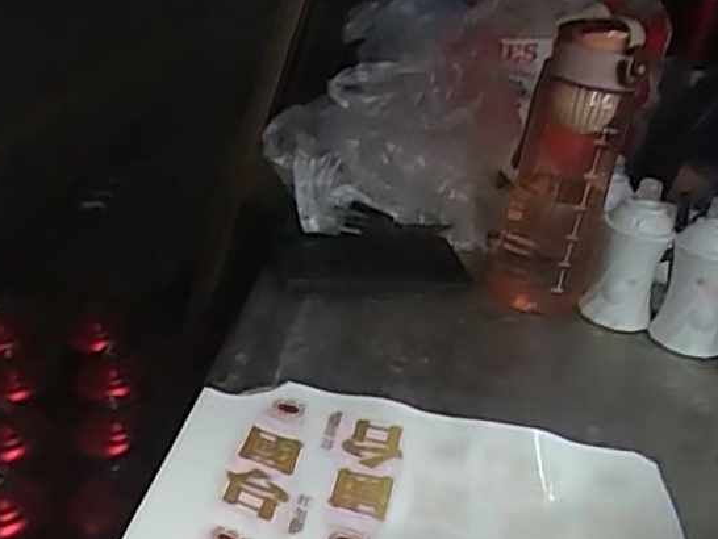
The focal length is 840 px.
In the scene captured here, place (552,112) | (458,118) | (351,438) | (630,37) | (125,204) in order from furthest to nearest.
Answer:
(125,204) → (458,118) → (552,112) → (630,37) → (351,438)

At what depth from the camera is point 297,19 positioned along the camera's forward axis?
1.19 metres

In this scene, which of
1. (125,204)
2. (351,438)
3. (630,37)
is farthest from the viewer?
(125,204)

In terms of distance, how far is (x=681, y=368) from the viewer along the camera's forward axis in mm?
648

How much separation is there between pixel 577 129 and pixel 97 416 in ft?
1.77

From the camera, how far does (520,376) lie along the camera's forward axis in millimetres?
592

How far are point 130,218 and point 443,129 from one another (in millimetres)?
916

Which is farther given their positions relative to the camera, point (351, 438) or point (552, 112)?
point (552, 112)

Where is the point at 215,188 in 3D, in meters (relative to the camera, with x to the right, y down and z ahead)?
(-0.236, -0.133, 1.384)

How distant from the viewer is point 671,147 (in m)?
0.93

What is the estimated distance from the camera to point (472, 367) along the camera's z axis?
0.62 meters

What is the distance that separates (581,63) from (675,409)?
26.5 cm

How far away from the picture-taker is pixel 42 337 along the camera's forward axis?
1.02m

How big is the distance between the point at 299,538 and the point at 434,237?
0.41 meters

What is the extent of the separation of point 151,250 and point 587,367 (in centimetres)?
111.5

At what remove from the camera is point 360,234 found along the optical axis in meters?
0.82

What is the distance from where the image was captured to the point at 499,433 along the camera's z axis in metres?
0.50

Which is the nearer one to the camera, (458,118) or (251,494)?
(251,494)

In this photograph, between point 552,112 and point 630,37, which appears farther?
point 552,112

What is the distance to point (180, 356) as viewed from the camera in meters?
1.57

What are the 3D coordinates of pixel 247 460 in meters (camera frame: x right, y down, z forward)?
(-0.060, 0.103, 0.458)

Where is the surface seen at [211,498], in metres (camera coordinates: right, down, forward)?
(-0.074, 0.115, 0.425)

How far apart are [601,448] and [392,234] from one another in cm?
36.6
